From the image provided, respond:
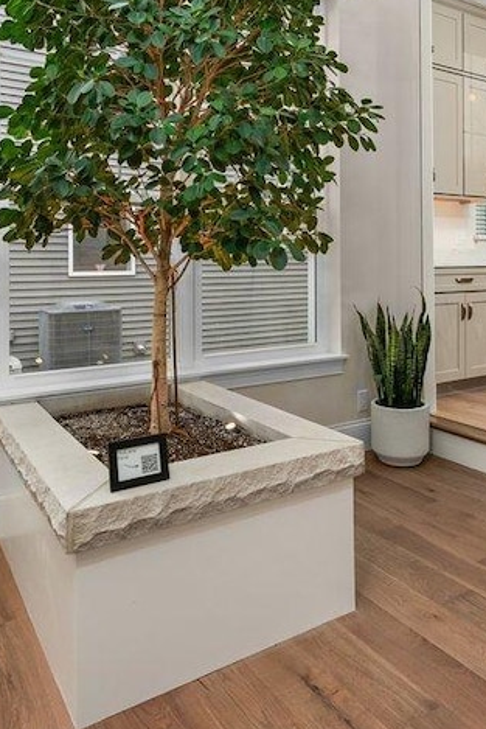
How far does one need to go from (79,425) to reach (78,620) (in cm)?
81

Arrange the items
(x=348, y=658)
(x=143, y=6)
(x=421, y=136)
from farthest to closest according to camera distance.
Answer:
(x=421, y=136), (x=348, y=658), (x=143, y=6)

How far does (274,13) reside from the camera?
4.82 ft

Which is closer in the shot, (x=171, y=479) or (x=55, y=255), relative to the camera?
(x=171, y=479)

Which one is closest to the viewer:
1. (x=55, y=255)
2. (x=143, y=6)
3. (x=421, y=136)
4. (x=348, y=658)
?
(x=143, y=6)

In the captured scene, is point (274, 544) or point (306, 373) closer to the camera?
point (274, 544)

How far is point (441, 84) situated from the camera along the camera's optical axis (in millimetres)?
3859

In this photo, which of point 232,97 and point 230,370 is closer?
point 232,97

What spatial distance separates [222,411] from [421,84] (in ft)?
6.78

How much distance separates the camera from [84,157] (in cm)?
155

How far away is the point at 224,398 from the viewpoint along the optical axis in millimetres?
2382

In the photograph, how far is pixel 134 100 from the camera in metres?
1.45

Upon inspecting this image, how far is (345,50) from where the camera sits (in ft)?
9.65

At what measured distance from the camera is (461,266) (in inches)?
151

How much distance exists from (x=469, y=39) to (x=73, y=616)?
4.20 meters

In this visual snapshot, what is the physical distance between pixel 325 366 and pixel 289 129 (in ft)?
5.53

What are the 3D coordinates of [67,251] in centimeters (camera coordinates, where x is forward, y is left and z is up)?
(249, 69, 47)

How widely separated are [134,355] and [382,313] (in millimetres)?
1246

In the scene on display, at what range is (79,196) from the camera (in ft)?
5.30

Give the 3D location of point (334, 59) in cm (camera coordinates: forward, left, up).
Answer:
(157, -25, 83)

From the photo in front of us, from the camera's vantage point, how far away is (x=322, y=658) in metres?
1.72

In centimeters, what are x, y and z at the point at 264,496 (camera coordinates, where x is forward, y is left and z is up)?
(168, -6, -32)

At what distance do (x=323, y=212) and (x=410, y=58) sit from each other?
3.20 feet
